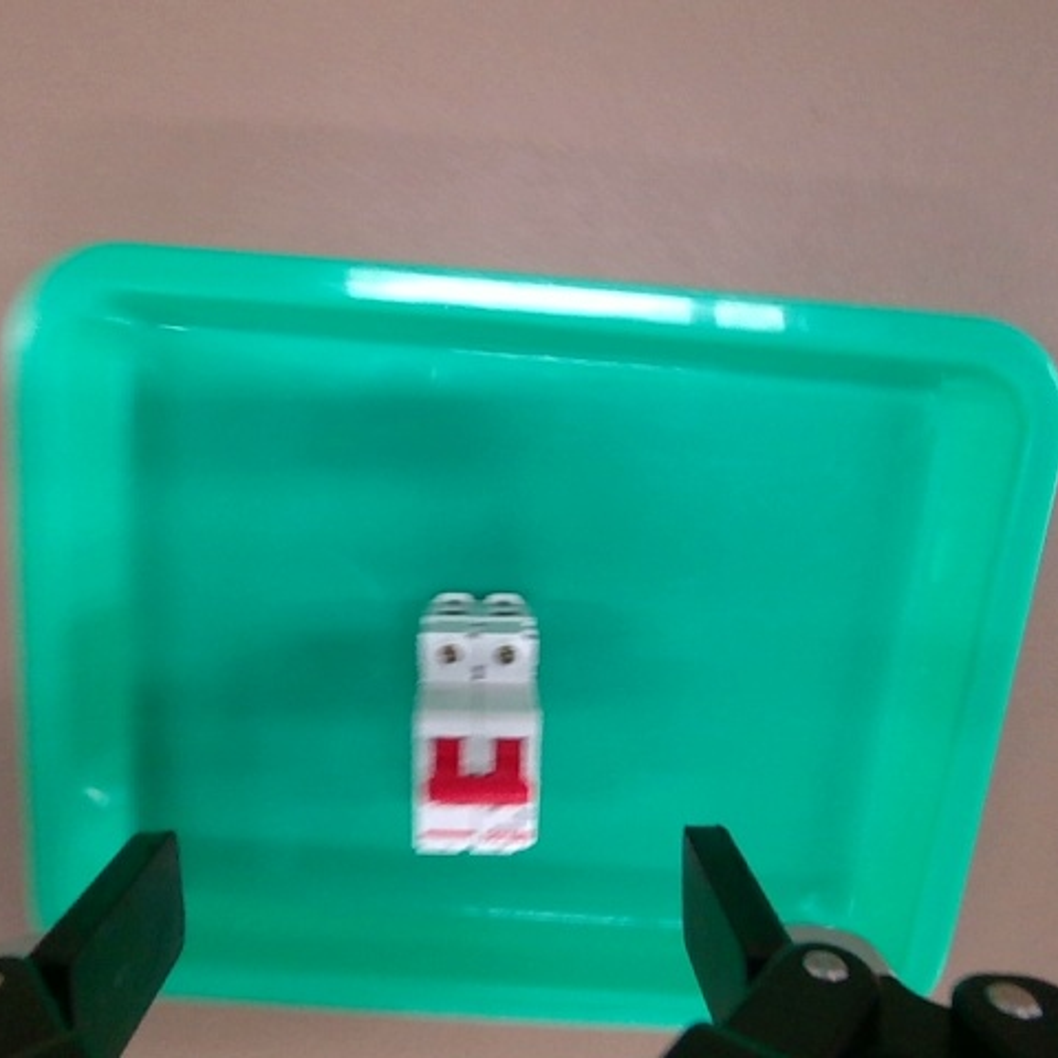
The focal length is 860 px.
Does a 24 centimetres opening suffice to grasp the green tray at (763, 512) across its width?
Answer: No.
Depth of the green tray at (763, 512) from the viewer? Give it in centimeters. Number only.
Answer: 30.2
